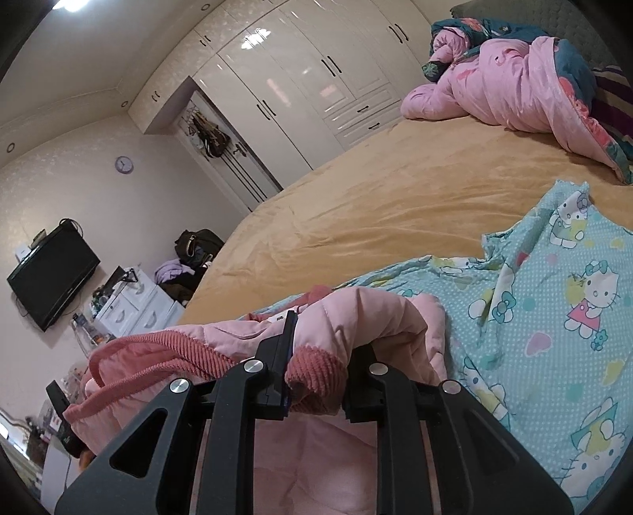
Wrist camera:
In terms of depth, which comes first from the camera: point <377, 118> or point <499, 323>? point <499, 323>
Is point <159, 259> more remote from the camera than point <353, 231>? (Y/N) Y.
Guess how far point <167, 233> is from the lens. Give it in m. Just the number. 2.19
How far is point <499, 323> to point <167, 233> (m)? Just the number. 2.66
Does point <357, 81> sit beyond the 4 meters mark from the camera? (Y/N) N.
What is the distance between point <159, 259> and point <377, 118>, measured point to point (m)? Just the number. 2.52
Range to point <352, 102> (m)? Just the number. 1.97
